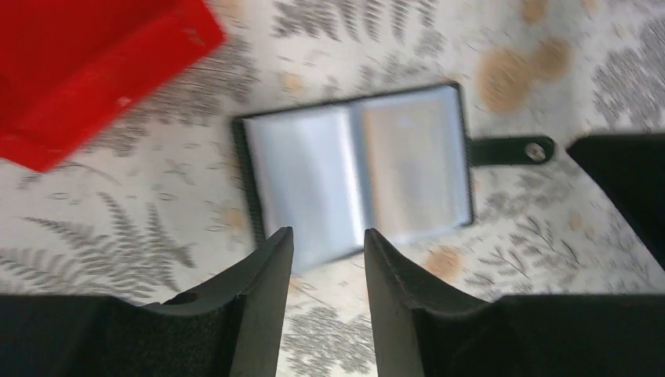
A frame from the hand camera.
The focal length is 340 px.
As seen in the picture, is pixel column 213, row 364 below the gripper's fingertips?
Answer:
yes
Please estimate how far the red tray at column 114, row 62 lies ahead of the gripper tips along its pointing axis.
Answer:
0.062 meters
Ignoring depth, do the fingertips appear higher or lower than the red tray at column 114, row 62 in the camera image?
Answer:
lower
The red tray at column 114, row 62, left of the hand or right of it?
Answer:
left
